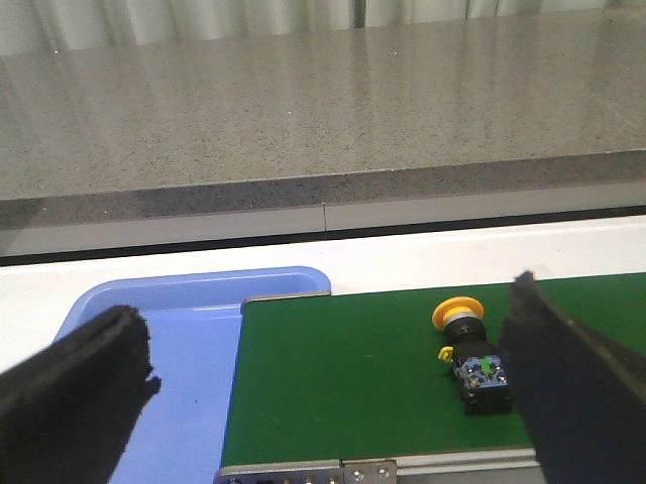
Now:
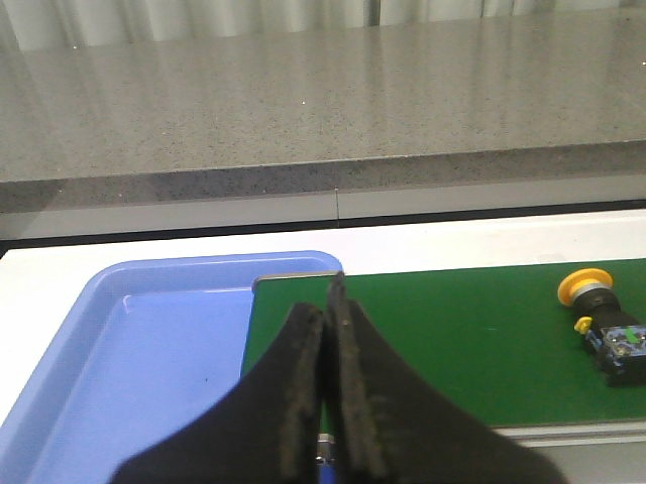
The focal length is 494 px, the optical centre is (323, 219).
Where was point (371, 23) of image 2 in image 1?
[357, 25]
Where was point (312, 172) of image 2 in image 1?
[299, 187]
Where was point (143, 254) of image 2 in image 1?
[131, 271]
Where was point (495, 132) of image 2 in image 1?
[480, 143]
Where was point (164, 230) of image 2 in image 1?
[151, 245]
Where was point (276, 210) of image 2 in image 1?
[264, 223]
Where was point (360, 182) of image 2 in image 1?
[348, 195]
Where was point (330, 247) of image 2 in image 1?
[319, 262]
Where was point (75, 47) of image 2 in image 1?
[56, 52]
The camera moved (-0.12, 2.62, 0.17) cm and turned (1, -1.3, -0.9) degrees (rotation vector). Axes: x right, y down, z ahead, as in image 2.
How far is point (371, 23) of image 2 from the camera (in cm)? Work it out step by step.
Same point in image 1: (357, 25)
Lens distortion: small
With the camera's turn undone = (357, 25) rotated by (-1, 1.3, 0.9) degrees = (371, 35)
Disparity in y = 35 - 23 = 12 px
Pixels from centre = 35 - 219 = -184 px
Depth = (focal length * move down - pixels from centre * move ahead) / disparity = (494 * 2.62 - (-184) * 0.17) / 12 = (1294.28 - (-31.28)) / 12 = 1325.56 / 12 = 110.5 cm
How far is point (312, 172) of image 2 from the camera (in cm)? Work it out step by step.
Same point in image 1: (299, 187)
Lens distortion: small
With the camera's turn undone = (299, 187) rotated by (-1, 1.3, 0.9) degrees = (311, 195)
Disparity in y = 195 - 172 = 23 px
Pixels from centre = 195 - 219 = -24 px
Depth = (focal length * move down - pixels from centre * move ahead) / disparity = (494 * 2.62 - (-24) * 0.17) / 23 = (1294.28 - (-4.08)) / 23 = 1298.36 / 23 = 56.5 cm
